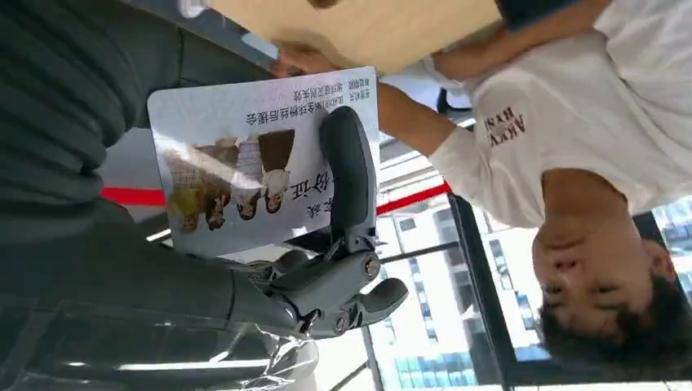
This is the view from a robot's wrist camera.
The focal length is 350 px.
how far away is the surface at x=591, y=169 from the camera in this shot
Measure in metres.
0.524 metres from the camera.
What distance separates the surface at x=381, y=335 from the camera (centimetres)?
It's 397.2 centimetres away.
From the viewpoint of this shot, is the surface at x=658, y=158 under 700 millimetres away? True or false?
True.
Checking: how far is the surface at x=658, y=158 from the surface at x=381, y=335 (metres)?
Looks like 3.840 metres.
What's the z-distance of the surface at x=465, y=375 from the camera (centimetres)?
That's 354.7 centimetres.
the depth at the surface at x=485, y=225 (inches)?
Estimated at 127.5 inches.
